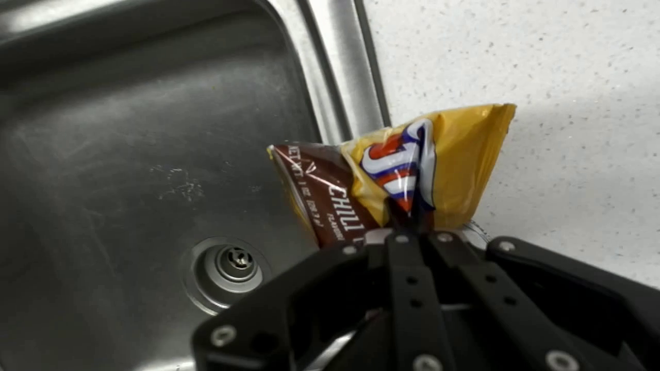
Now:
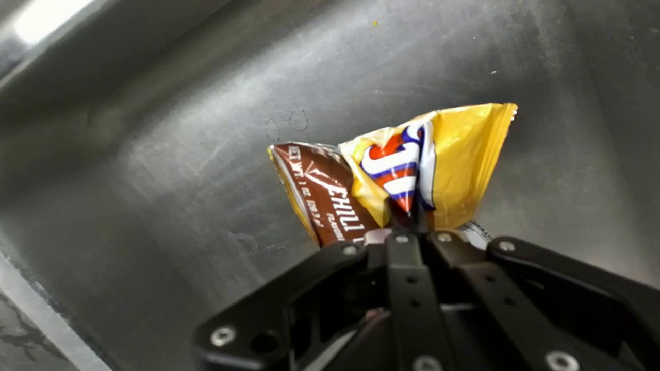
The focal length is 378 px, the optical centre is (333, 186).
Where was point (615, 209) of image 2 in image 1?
hidden
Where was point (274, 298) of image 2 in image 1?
on the gripper
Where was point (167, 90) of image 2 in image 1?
[47, 80]
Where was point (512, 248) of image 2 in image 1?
on the gripper
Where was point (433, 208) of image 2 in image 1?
moved
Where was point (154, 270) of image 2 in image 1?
[1, 212]
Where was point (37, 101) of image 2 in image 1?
out of view
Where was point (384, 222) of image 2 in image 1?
moved
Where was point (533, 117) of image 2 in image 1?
hidden
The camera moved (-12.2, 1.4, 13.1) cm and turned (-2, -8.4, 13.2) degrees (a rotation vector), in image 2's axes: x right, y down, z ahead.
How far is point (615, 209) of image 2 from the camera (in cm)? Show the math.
In image 1: hidden, so can't triangulate
Depth: about 28.8 cm
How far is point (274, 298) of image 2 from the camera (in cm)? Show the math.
In image 1: it moves with the camera, so can't triangulate
Depth: about 9.8 cm
